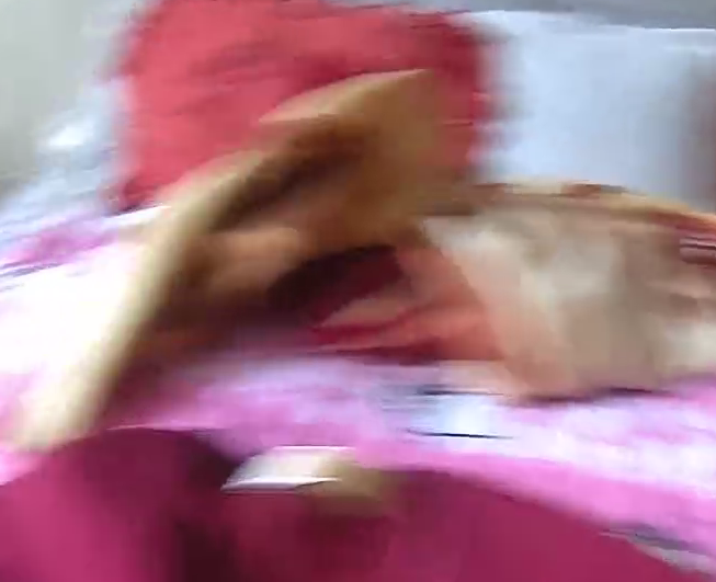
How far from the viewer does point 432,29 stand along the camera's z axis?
26.68 inches

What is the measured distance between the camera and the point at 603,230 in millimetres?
344

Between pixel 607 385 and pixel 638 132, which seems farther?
pixel 638 132

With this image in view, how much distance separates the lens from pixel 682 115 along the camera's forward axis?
0.642 metres

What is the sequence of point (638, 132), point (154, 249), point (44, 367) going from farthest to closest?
point (638, 132) → point (44, 367) → point (154, 249)

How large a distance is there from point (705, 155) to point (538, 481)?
0.549 m

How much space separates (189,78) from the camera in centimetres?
72.8

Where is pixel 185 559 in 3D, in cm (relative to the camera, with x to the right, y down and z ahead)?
(-5.9, 9.2, 21.4)

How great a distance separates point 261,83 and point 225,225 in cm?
42.7

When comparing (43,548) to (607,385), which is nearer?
(43,548)

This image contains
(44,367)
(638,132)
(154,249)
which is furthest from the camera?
(638,132)

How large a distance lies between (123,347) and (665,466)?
0.240m

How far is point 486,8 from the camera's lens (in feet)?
2.458

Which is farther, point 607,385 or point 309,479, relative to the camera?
point 607,385

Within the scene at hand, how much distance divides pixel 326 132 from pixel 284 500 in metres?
0.170

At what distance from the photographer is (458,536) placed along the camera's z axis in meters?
0.220

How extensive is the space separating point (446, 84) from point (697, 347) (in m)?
0.412

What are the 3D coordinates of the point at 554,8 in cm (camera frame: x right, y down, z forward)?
(23.7, -34.7, 73.4)

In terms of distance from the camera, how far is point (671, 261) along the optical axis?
35.1cm

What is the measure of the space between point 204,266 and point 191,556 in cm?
13.6

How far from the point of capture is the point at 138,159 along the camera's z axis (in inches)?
29.39

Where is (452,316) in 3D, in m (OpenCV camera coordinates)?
(0.043, 0.010, 0.312)

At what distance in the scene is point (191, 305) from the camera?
1.000 ft
